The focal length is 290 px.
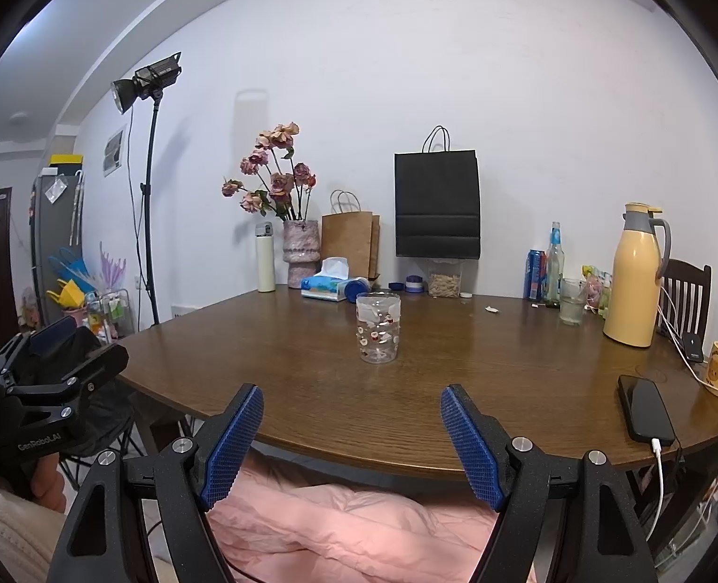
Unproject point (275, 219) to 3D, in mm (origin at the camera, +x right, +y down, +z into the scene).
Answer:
(-328, -289, 1091)

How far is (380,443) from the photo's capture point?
0.796 ft

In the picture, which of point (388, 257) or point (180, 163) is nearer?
point (388, 257)

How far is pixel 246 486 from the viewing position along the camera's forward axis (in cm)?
24.2

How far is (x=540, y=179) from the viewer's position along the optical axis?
783 millimetres

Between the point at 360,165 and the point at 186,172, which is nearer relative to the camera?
the point at 360,165

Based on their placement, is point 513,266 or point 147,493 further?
point 513,266

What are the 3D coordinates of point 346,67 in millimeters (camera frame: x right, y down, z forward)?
(-42, -888, 889)

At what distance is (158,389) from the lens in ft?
1.001

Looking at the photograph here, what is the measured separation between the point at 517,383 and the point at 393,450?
0.214m

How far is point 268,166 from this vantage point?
1042 mm

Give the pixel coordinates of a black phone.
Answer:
(645, 407)

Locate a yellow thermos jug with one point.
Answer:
(636, 281)

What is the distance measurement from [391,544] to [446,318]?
533 mm

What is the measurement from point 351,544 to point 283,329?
1.466ft

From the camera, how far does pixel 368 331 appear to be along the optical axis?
402 mm

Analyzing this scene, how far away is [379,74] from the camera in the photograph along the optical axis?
865 millimetres

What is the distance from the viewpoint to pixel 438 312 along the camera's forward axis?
701 millimetres

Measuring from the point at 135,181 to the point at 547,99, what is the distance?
7.130 feet
